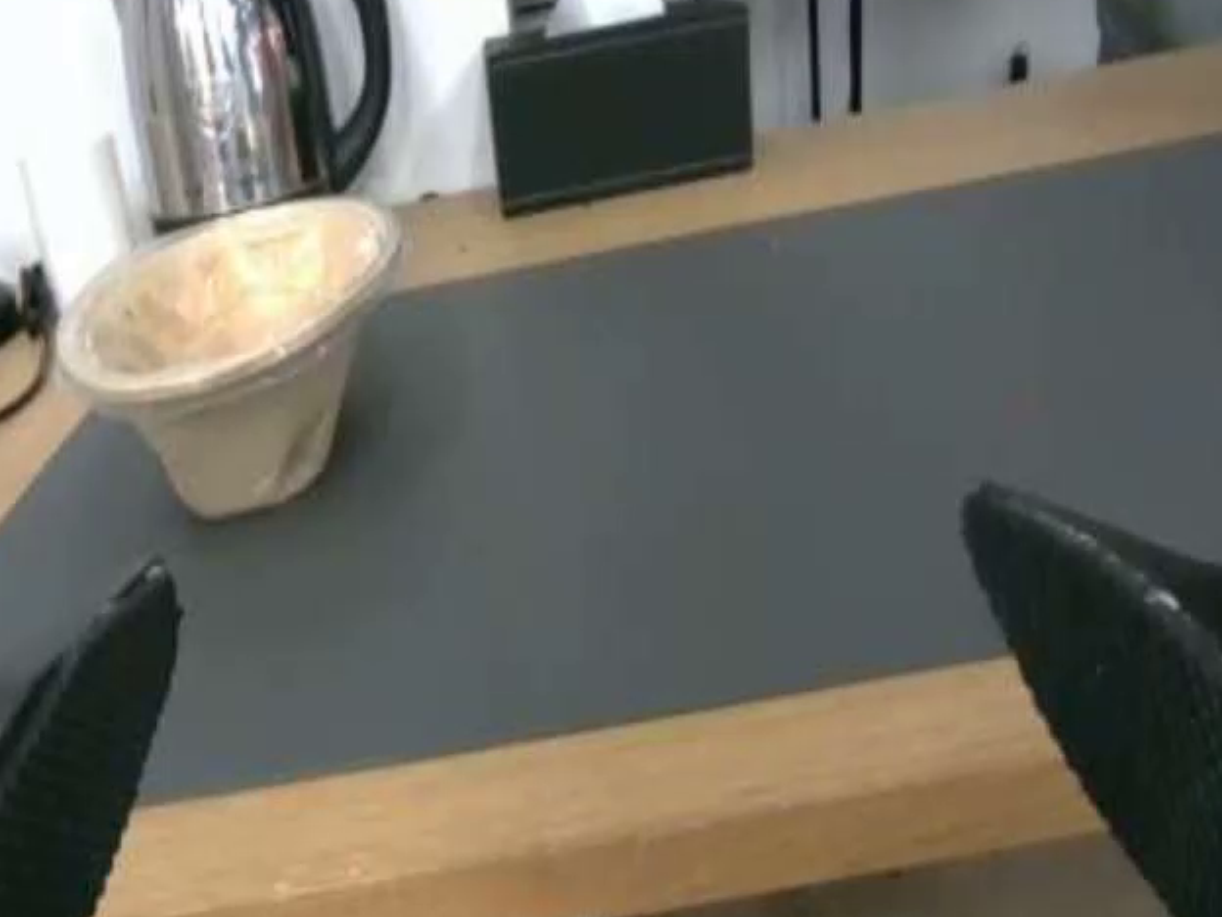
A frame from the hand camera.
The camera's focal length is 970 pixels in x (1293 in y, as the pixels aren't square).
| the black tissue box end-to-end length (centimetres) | 19.5 |
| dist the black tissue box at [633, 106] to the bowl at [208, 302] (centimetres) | 37.2 |
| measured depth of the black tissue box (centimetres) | 71.9 |
